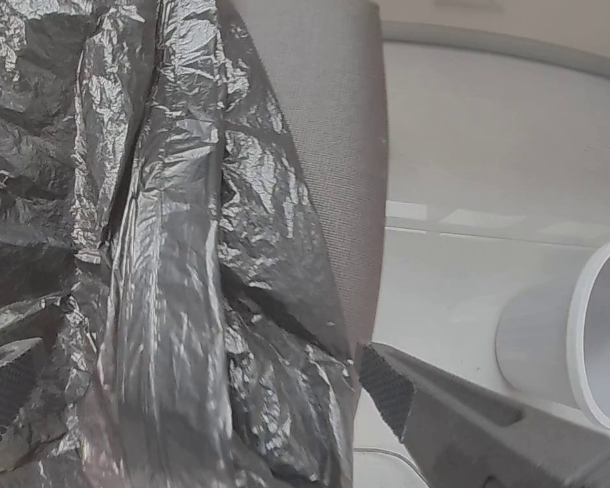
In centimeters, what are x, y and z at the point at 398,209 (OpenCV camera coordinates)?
(17.7, -6.0, 64.7)

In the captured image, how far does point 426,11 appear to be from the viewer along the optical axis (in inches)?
23.02

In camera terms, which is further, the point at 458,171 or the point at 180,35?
the point at 458,171

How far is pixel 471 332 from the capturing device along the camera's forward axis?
0.594 meters

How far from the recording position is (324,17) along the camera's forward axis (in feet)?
0.653

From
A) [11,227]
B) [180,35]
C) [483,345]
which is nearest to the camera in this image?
[11,227]

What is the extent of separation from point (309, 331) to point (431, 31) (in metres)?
0.798

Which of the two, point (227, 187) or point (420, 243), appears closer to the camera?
point (227, 187)

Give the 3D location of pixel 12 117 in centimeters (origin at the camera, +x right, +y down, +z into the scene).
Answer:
(-10.8, -4.6, 8.7)

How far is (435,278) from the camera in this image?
0.617 metres

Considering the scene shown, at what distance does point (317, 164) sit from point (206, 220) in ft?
0.283

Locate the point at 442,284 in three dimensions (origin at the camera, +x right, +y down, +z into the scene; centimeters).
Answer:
(24.7, 7.5, 61.4)

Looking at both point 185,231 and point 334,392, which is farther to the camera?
point 334,392

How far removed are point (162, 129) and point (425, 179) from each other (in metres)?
0.624

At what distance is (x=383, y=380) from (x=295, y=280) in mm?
54

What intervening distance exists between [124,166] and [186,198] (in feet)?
0.091

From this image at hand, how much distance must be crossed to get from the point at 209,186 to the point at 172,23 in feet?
0.351

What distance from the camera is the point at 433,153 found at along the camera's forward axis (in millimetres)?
674

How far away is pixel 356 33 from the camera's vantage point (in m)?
0.197

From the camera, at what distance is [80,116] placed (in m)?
0.104

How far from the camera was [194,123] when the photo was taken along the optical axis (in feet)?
0.401

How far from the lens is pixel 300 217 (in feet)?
0.474

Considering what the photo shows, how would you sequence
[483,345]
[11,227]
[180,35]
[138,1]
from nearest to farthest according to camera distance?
[11,227] < [138,1] < [180,35] < [483,345]
